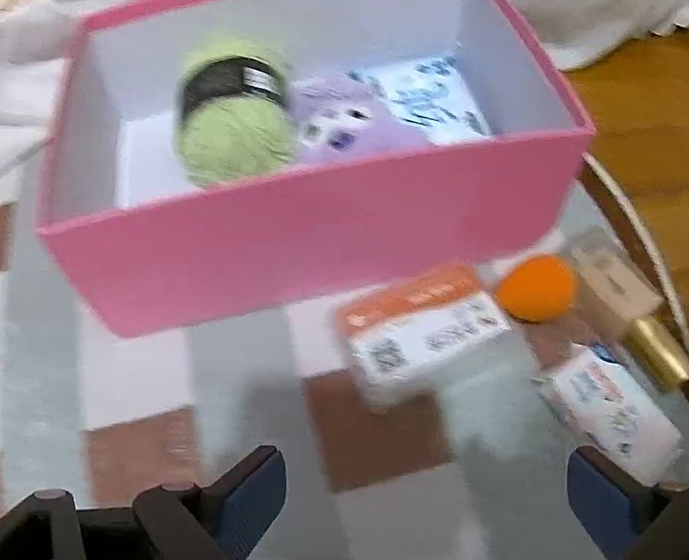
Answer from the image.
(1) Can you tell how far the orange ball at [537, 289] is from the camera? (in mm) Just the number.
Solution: 313
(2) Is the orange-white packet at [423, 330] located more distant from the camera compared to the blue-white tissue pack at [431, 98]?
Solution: No.
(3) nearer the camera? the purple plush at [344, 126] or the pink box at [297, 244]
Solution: pink box
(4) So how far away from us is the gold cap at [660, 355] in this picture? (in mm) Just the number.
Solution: 297
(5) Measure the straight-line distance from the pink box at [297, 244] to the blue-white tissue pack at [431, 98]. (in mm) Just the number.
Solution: 182
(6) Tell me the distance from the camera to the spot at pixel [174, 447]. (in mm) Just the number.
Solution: 304
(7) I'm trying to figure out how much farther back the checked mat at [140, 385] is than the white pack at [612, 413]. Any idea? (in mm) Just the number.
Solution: 44
